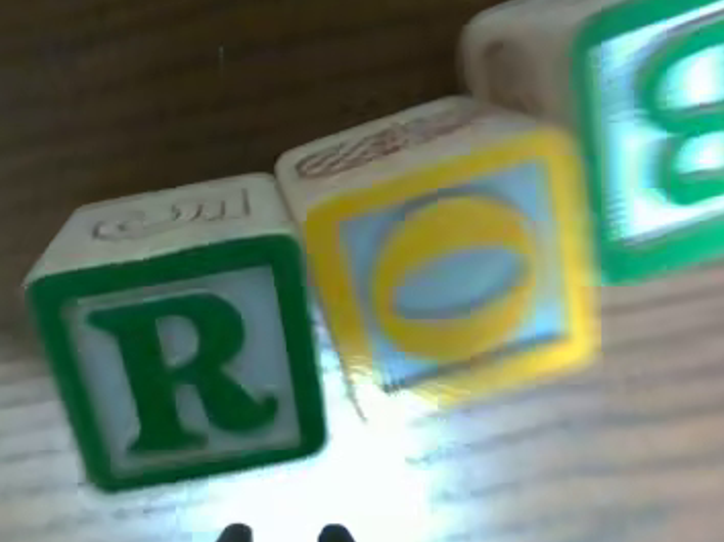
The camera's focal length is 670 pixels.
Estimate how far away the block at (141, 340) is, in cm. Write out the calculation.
Real size ≈ 2.7 cm
Opposite edges: (50, 358), (308, 309)
Apparent size = sqrt((308 - 50)^2 + (358 - 309)^2) = 263 px
Distance = focal length * real size / apparent size = 670 * 2.7 / 263 = 6.9 cm
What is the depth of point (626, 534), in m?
0.132
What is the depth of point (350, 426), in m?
0.115
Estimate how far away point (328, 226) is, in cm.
7.0
